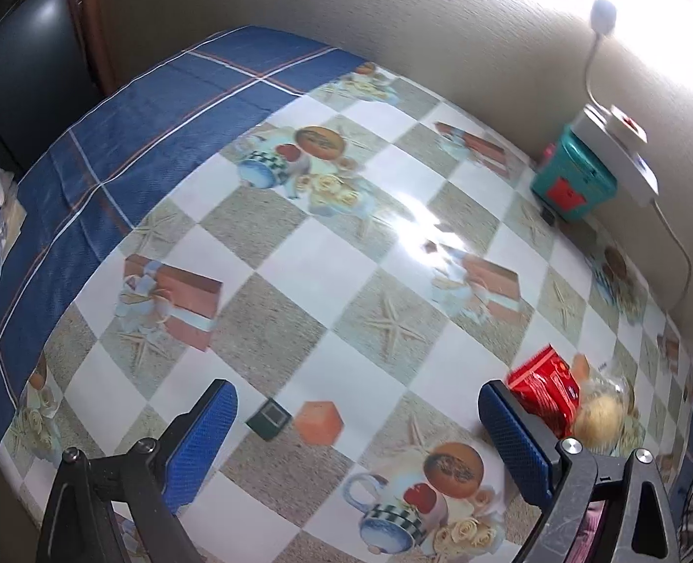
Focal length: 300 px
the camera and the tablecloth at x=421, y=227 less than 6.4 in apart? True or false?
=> False
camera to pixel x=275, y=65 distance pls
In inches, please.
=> Estimated at 12.5 in.
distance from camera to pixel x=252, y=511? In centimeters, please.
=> That's 14.6 cm.
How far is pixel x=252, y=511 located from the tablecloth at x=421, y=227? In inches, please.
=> About 9.8 in.
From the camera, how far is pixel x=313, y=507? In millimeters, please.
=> Maybe 153 mm.
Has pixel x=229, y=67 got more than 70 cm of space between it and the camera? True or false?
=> False
